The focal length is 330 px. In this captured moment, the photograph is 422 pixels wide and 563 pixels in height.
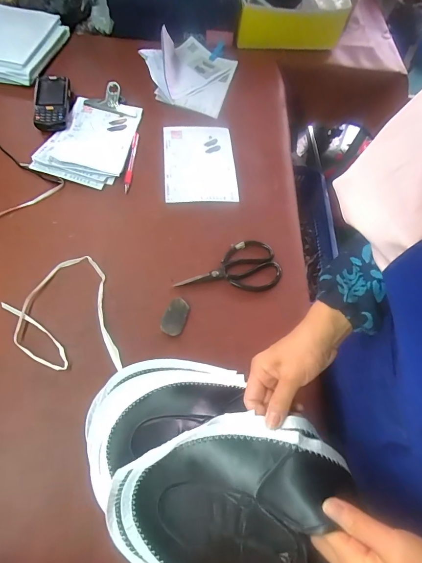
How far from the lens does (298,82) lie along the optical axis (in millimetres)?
1001

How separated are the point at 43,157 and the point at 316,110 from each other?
0.835 m

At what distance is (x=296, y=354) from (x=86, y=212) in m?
0.475

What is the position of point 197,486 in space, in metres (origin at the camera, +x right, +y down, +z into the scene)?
(-0.015, 0.221, 0.360)

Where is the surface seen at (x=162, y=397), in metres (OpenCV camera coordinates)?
(-0.068, 0.163, 0.469)

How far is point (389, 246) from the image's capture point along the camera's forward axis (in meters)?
0.233

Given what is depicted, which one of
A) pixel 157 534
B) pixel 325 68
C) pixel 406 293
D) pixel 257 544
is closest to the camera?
pixel 406 293

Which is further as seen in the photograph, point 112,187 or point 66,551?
point 112,187

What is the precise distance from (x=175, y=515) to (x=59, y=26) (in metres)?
1.180

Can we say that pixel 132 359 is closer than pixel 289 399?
No

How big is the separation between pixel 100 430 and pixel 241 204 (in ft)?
1.531

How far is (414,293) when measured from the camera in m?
0.218

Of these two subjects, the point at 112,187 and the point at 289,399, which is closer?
the point at 289,399

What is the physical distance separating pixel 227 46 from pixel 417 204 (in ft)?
3.123

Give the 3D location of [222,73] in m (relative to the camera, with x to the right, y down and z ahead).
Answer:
(0.030, -0.543, 0.872)

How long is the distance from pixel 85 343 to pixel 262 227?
1.261 ft

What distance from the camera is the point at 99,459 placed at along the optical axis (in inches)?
17.42

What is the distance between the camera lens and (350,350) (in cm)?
40.9

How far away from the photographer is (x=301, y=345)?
379 millimetres

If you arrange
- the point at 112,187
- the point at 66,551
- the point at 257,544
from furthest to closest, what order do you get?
the point at 112,187 → the point at 66,551 → the point at 257,544

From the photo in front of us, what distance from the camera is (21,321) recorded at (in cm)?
53.3

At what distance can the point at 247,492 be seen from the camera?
1.117ft

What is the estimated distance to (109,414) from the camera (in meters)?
0.475
